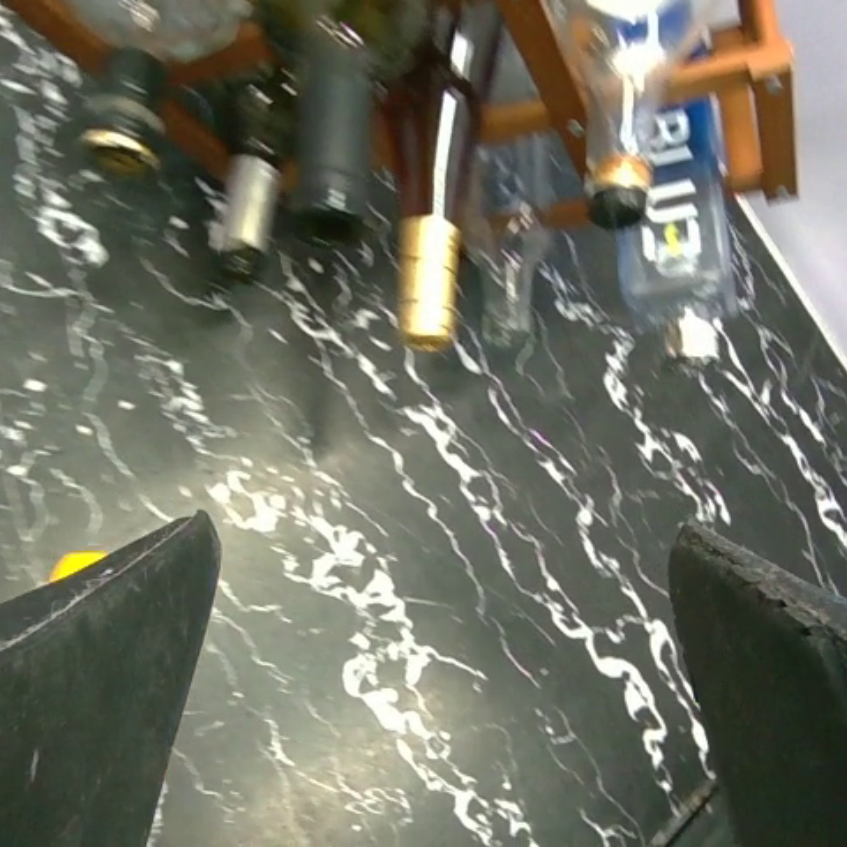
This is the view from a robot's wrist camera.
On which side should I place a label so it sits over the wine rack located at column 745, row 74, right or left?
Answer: right
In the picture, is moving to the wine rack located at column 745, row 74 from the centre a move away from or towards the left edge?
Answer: away from
